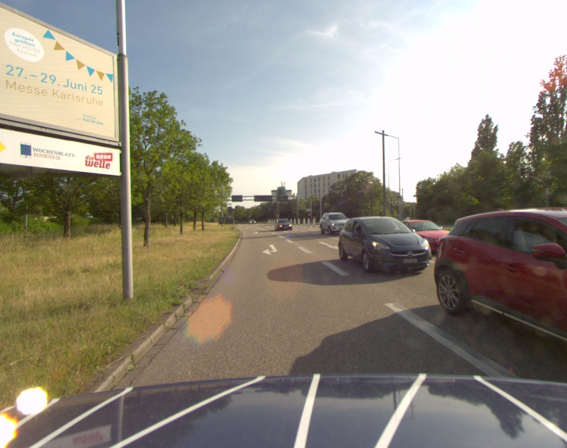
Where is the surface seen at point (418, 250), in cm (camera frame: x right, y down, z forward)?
(339, 65, 741)

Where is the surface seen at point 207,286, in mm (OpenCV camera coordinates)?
(-1826, 1574, 8149)

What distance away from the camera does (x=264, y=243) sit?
20.6 meters

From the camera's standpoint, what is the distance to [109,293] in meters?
7.57

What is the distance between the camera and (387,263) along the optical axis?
728cm

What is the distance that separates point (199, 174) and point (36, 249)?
55.1 ft

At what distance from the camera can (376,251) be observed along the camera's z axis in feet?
25.0

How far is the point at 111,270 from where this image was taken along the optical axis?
1177cm

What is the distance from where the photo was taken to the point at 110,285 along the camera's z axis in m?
8.59

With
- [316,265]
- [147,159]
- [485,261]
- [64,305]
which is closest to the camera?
[485,261]

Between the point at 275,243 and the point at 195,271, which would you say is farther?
the point at 275,243

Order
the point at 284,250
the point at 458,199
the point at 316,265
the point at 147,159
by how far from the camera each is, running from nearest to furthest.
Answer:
the point at 316,265
the point at 284,250
the point at 147,159
the point at 458,199

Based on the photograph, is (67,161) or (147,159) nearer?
(67,161)

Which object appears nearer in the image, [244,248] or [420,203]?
[244,248]

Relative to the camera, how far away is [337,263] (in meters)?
10.4

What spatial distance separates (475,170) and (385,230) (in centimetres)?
4859

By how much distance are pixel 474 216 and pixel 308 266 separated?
4166 cm

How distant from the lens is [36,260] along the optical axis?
1559cm

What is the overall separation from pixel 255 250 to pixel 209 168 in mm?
24989

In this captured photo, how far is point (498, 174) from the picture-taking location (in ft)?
140

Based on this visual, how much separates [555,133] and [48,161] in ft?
243

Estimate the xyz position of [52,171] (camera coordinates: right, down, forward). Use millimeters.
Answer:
(-3302, -773, 4970)

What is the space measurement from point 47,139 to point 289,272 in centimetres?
653
